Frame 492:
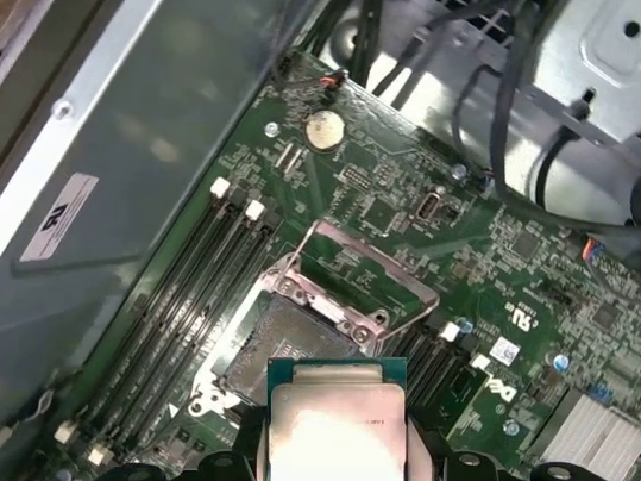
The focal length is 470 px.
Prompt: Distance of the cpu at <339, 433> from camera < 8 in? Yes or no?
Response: yes

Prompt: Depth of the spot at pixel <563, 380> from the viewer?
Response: Looks like 10.1 in.

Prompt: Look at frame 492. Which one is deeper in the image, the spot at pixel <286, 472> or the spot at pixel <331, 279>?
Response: It would be the spot at pixel <331, 279>.

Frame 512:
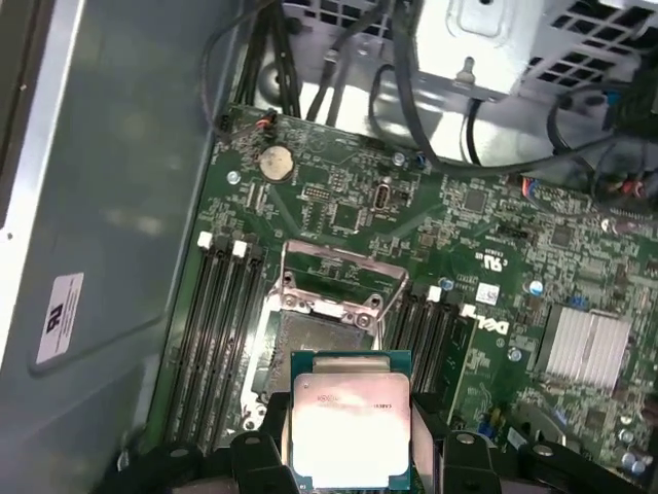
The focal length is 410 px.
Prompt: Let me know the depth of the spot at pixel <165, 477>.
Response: Looks like 3.8 in.

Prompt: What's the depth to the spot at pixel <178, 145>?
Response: Around 8.1 in.

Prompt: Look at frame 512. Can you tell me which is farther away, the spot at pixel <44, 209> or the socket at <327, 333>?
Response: I'd go with the socket at <327, 333>.

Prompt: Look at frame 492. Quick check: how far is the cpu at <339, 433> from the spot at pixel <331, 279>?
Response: I get 4.4 in.

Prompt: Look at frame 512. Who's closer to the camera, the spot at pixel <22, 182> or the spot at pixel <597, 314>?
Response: the spot at pixel <22, 182>

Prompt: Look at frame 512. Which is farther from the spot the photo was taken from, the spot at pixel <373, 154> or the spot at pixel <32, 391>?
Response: The spot at pixel <373, 154>, it's more distant.

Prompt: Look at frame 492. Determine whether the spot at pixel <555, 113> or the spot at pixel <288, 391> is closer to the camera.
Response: Should be the spot at pixel <288, 391>.

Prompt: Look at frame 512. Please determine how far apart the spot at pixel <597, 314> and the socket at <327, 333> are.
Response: Looks like 6.6 in.

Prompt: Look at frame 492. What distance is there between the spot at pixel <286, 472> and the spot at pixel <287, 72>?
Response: Roughly 7.5 in.

